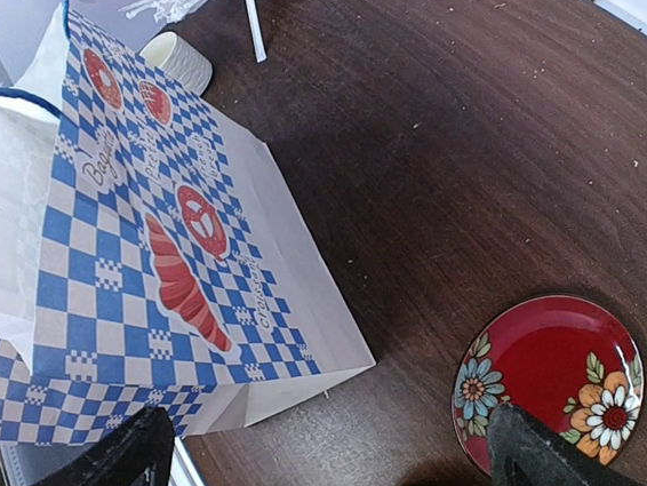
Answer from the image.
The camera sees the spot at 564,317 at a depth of 26 cm.
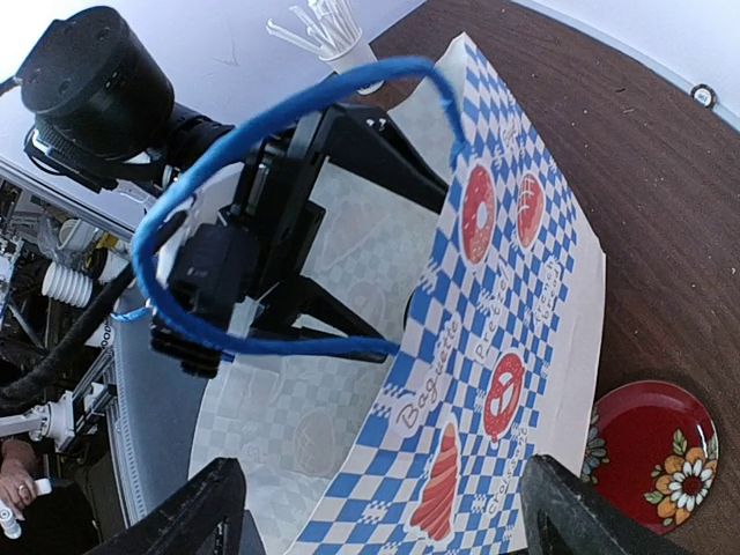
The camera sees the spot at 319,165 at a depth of 16 cm.
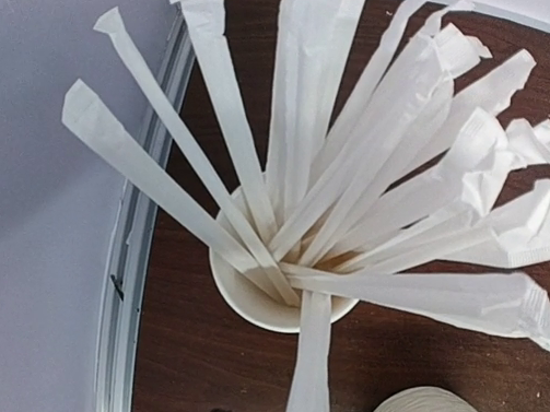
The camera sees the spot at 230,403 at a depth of 27 cm.
